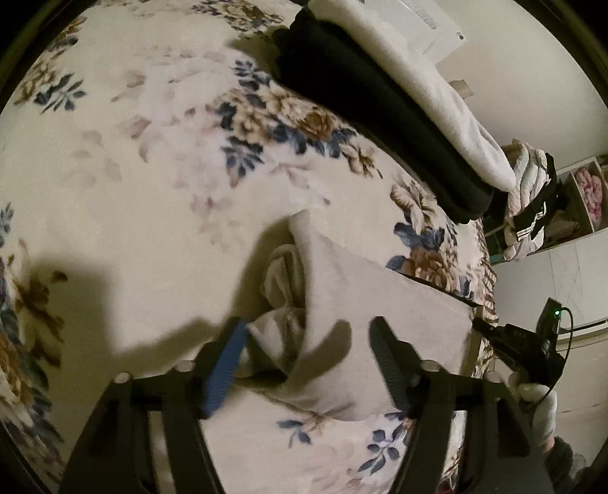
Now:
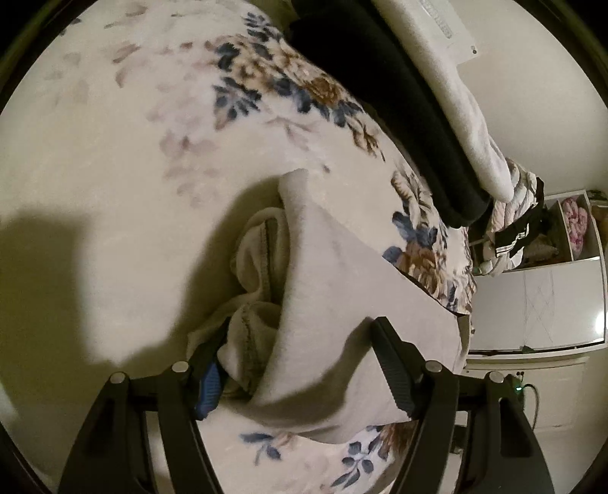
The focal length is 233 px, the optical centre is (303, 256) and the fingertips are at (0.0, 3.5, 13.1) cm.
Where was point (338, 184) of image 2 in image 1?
[338, 211]
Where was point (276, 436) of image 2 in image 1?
[306, 422]
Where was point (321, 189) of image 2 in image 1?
[324, 220]
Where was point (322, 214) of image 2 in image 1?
[325, 243]
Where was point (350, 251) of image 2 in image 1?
[351, 268]
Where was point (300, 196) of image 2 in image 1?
[306, 234]
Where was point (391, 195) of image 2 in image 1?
[391, 209]
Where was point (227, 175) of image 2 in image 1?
[246, 223]
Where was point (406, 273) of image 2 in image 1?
[412, 276]
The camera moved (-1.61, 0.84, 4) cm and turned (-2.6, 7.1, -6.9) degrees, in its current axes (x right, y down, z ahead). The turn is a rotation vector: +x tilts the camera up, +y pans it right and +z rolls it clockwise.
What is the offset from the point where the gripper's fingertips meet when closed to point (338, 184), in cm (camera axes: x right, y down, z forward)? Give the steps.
In image 1: (338, 211)
Lens distortion: small
Corrected for the turn = (338, 211) rotated by (2.6, -7.1, 6.9) degrees = (315, 203)
Parallax in x = 315 - 338 = -23 px
Pixels from centre = 315 - 303 = 12 px
Depth = (focal length * move right - pixels from centre * move ahead) / parallax = (233 * (-1.61) - 12 * 4) / (-23) = (-375.13 - 48) / (-23) = -423.13 / (-23) = 18.4 cm
Right of the camera ≈ 2.8 cm
Down from the camera ≈ -6.0 cm
Offset = (right, down, depth) - fingertips = (2.8, -6.0, 18.4) - (0.0, 3.5, 13.1) = (2.8, -9.5, 5.3) cm
Between the fingers? no
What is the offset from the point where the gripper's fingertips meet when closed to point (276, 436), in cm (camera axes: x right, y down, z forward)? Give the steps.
In image 1: (306, 422)
Lens distortion: too large to triangulate
Depth ≈ 12.0 cm
Right of the camera ≈ -1.8 cm
Down from the camera ≈ 11.9 cm
Offset = (right, down, depth) - fingertips = (-1.8, 11.9, 12.0) - (0.0, 3.5, 13.1) = (-1.8, 8.4, -1.1) cm
Between the fingers? no
